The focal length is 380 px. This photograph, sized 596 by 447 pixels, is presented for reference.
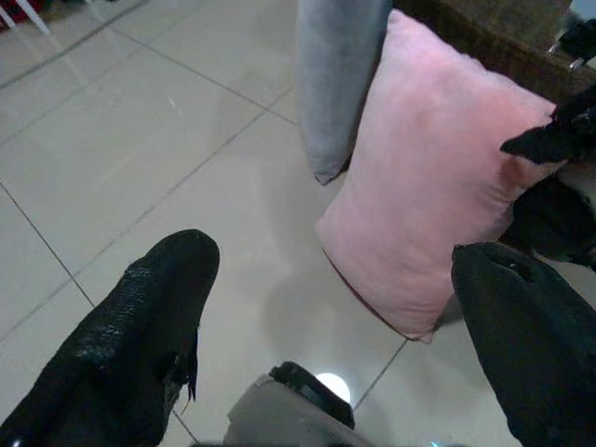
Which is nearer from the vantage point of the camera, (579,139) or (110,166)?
(579,139)

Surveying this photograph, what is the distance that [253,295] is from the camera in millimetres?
680

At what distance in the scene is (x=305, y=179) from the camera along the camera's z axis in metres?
0.791

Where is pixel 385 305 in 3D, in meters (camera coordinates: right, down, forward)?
(0.126, 0.126, 0.580)

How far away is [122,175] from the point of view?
2.857 ft

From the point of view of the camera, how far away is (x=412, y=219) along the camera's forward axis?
0.456m

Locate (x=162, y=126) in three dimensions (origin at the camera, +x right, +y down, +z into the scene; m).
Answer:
(-0.343, -0.237, 0.931)

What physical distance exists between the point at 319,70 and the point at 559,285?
574 millimetres

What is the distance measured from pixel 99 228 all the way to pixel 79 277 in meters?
0.110

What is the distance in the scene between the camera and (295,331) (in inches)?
25.26

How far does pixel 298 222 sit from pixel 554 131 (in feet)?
1.649

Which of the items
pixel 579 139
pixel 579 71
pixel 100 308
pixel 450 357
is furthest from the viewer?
pixel 450 357

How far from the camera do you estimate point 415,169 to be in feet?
1.417

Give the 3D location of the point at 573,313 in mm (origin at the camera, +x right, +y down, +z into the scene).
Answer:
(48, 16, 67)

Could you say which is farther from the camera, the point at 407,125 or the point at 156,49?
the point at 156,49

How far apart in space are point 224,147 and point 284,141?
13.8 cm

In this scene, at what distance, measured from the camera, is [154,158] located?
2.895ft

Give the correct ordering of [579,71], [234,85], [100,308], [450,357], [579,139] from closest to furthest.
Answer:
1. [100,308]
2. [579,139]
3. [579,71]
4. [450,357]
5. [234,85]

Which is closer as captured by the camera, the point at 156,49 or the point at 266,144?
the point at 266,144

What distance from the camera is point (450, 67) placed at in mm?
394

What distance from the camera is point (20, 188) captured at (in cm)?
90.2

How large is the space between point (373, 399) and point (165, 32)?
1.140 meters

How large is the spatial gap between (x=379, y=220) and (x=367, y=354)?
0.241 m
